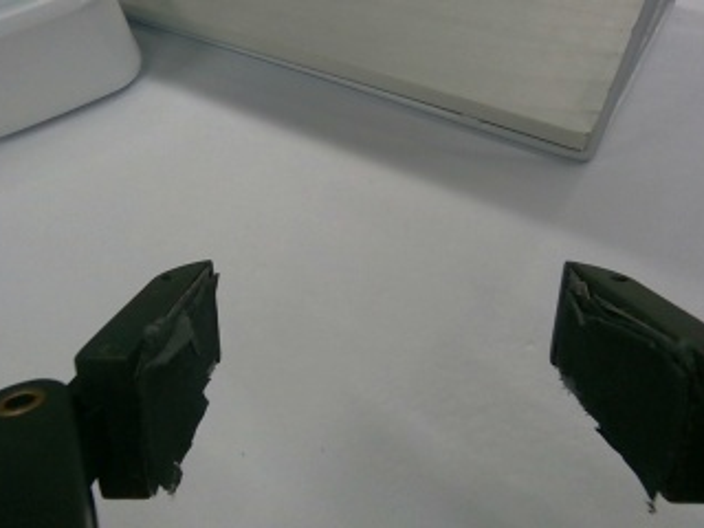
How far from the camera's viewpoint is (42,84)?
26.1 centimetres

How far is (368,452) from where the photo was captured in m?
0.157

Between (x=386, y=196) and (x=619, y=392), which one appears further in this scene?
(x=386, y=196)

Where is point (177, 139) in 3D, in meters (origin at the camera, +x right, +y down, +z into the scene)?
(-0.096, -0.068, 0.261)

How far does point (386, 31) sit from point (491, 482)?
240 mm

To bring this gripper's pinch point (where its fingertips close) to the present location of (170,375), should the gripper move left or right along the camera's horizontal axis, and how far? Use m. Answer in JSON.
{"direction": "left", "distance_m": 0.036}

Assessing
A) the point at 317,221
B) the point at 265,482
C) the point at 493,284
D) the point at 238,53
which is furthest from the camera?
the point at 238,53

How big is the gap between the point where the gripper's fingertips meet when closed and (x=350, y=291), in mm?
81

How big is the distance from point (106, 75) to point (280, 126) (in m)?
0.115

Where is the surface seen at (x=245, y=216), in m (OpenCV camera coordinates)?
(-0.050, -0.022, 0.222)

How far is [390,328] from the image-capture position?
0.182m

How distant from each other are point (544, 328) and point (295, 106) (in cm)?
17.6

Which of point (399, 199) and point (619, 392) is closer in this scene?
point (619, 392)

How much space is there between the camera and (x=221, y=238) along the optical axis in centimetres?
21.6

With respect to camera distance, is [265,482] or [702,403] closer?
[702,403]

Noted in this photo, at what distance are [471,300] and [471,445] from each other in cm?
5.5

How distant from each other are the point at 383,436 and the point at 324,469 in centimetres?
2.2

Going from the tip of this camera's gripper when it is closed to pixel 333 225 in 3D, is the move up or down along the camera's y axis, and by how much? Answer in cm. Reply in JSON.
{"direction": "up", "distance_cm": 2.6}

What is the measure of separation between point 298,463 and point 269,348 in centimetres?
4.4

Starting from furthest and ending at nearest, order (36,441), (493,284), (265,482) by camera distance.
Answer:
(493,284) > (265,482) > (36,441)

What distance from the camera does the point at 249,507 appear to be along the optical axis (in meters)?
0.150

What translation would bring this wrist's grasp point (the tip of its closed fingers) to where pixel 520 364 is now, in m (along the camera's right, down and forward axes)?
(0.052, 0.027, 0.056)

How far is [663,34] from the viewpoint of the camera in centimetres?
26.7

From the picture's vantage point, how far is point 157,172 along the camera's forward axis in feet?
0.808

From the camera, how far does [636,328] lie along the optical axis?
7.5 cm

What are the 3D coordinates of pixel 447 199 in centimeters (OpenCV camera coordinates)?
(4.3, -2.9, 21.6)

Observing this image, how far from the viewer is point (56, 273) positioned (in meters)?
0.213
